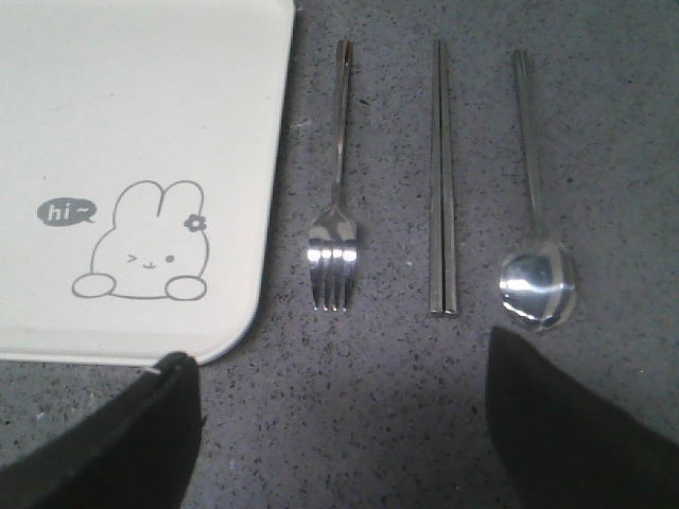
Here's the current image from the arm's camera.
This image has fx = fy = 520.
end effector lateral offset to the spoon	right 9.7 centimetres
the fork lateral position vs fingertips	left 0.7 centimetres
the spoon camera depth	26.3 centimetres
